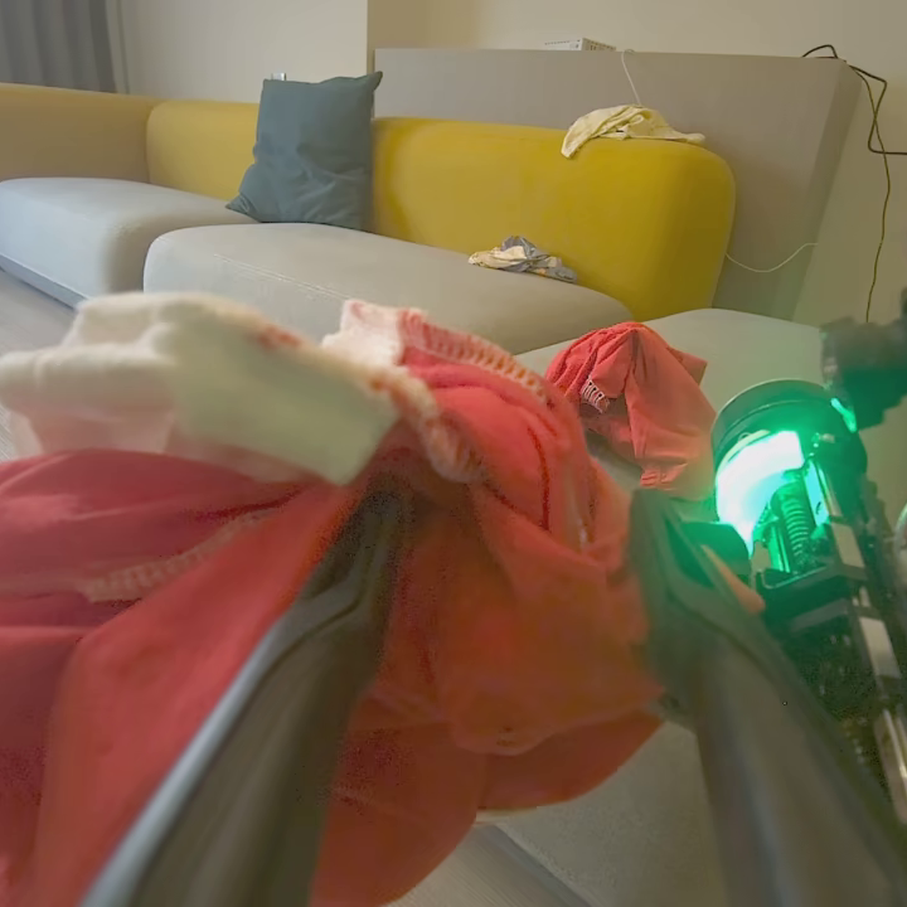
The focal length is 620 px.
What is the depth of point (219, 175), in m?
2.172
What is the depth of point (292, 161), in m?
1.745
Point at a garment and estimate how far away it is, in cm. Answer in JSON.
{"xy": [629, 121], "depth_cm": 144.3}
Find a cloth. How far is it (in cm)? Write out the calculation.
Pixel: (629, 379)
Edge pixels: (610, 447), (700, 357)
Size in the image = √((700 − 610)² + (447 − 357)²) = 127 px
Actual size ≈ 10.9 cm
Depth = focal length × actual size / size in the image = 620 × 10.9 / 127 = 53.2 cm
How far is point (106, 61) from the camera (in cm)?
304.6
